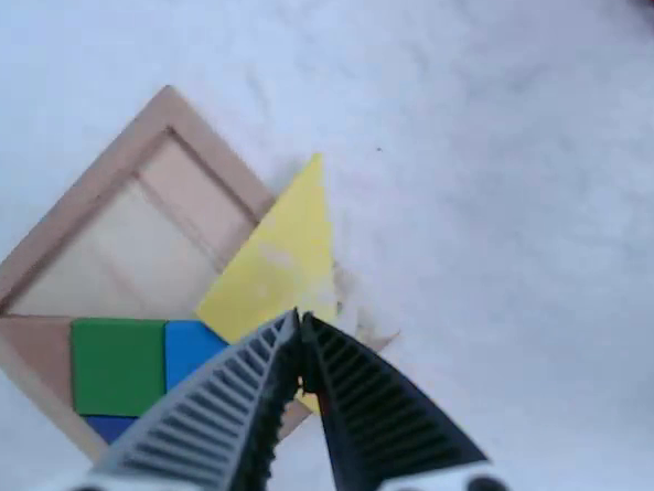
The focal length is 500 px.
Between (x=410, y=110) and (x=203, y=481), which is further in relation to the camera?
(x=410, y=110)

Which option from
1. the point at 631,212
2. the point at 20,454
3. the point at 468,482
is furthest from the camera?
the point at 20,454

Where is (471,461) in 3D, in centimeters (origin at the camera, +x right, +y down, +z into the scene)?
(2.4, 3.5, 8.2)

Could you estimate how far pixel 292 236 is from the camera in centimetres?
17.2

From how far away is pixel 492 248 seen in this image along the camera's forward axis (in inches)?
6.82

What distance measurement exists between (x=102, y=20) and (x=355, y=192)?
111 millimetres

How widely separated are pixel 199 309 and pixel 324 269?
0.153ft

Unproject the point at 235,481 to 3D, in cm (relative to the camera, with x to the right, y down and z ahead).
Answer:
(-1.4, 3.7, 7.9)

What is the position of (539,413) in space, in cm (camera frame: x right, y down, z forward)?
(7.5, 5.9, 17.7)

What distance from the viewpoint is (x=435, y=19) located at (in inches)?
6.60

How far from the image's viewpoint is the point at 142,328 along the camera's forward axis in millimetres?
179

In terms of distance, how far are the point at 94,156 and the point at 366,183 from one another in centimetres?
10.3

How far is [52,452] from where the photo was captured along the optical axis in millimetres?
203

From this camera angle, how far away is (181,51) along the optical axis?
0.587 ft

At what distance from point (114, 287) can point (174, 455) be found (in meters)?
0.124

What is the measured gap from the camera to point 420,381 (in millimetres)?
181

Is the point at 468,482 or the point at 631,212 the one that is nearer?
the point at 468,482

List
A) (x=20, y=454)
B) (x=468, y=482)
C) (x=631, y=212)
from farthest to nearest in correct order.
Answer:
(x=20, y=454) → (x=631, y=212) → (x=468, y=482)

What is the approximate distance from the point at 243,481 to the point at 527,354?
0.414 ft

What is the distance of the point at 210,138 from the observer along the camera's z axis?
181 mm

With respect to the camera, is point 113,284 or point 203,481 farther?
point 113,284

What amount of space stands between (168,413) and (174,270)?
0.104m

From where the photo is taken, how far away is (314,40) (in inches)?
6.81
